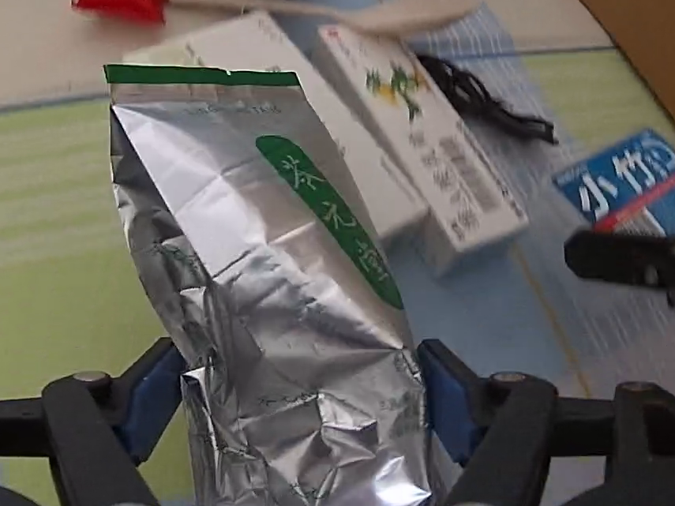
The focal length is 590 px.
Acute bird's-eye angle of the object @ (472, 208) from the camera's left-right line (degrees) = 65
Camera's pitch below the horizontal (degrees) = 60
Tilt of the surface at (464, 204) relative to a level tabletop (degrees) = 3
